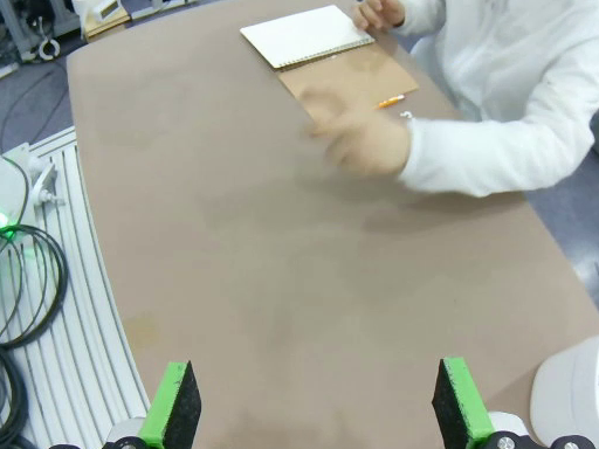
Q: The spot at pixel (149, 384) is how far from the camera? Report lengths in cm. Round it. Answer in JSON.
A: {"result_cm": 45}
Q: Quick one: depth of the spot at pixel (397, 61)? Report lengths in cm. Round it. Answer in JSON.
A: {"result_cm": 72}
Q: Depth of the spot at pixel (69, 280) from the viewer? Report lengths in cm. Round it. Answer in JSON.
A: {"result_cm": 64}
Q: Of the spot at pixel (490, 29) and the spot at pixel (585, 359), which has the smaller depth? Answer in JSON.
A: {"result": "spot at pixel (585, 359)"}
